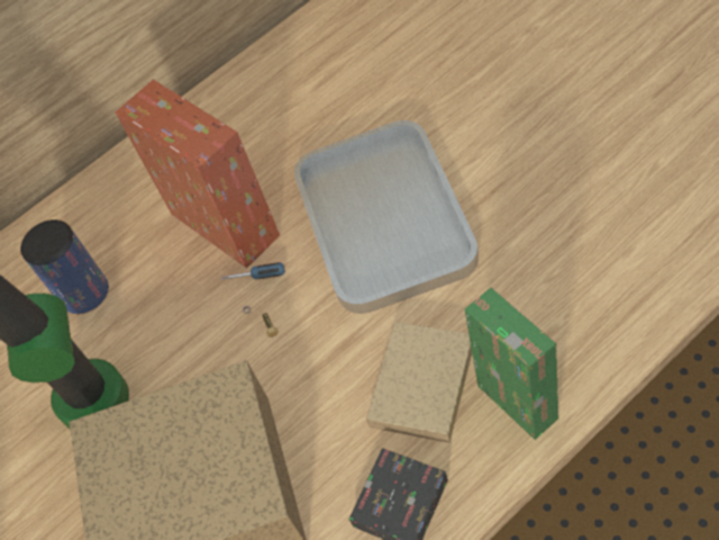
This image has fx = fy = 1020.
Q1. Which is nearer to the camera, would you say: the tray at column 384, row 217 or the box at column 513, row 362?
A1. the box

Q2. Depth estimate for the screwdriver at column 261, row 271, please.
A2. ~1.26 m

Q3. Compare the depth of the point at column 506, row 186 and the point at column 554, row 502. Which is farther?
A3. the point at column 554, row 502

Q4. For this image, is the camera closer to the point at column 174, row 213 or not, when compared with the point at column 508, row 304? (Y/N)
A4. N

